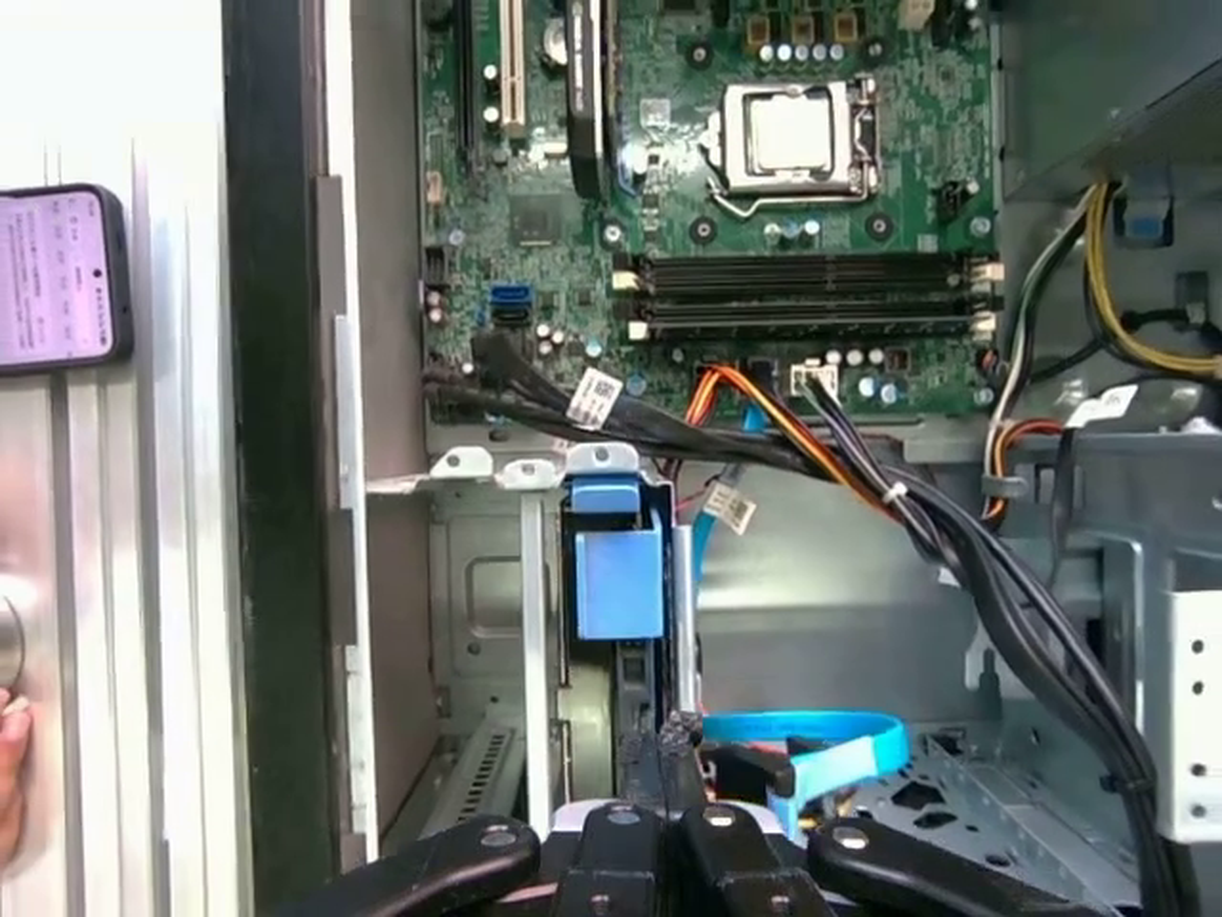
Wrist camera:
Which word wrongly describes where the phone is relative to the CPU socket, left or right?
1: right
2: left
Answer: 1
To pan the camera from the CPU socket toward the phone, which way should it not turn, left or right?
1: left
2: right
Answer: 2
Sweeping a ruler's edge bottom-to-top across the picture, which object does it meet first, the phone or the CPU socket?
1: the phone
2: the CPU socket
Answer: 1
